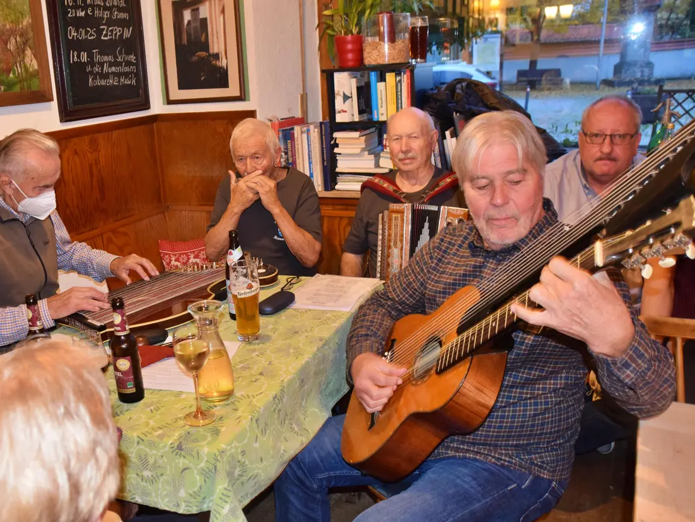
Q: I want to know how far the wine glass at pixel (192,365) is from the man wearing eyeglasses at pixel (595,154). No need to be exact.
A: 173 cm
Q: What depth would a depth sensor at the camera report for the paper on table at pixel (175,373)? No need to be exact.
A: 182 cm
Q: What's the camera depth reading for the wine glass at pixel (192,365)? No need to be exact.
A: 160 cm
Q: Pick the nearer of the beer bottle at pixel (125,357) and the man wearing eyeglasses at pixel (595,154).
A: The beer bottle
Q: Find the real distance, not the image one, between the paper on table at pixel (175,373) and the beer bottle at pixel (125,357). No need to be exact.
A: 17 cm
